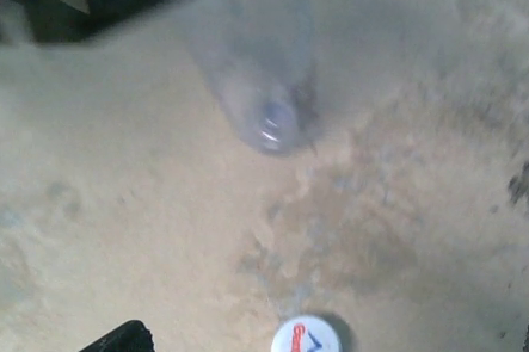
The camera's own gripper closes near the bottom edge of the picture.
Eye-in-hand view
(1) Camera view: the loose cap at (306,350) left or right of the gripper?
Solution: left
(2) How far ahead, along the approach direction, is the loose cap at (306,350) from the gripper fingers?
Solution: about 8.3 centimetres
